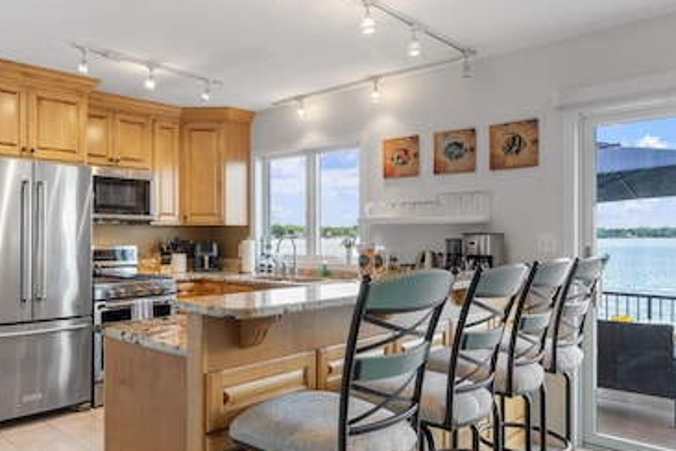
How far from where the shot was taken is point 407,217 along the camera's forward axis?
4323 millimetres

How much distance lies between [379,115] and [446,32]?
44.4 inches

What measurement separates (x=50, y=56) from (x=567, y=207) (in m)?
3.42

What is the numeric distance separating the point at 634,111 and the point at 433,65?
1274 mm

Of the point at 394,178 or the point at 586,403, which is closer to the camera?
the point at 586,403

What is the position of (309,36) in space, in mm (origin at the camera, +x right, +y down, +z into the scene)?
(-196, -1155, 3483)

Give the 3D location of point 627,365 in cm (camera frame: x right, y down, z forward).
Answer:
(167, 83, 370)

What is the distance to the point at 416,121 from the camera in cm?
441

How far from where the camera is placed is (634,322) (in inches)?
145

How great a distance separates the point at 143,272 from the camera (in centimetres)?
493

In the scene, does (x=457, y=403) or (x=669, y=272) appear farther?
(x=669, y=272)

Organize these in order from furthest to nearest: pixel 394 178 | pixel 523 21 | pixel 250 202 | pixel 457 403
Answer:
pixel 250 202 → pixel 394 178 → pixel 523 21 → pixel 457 403

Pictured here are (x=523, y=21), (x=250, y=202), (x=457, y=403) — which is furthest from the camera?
(x=250, y=202)

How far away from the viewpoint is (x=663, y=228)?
361cm

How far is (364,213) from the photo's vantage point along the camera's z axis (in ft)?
15.3

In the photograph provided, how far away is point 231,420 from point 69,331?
2.61 meters

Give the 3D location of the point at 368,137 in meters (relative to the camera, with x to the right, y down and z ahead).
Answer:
(0.21, -0.70, 4.67)

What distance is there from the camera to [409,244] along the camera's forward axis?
4.46 meters

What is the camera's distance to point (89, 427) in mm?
3527

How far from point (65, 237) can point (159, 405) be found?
8.04ft

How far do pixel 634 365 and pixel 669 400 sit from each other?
25cm

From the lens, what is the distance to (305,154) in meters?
5.24

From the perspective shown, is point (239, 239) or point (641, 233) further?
point (239, 239)
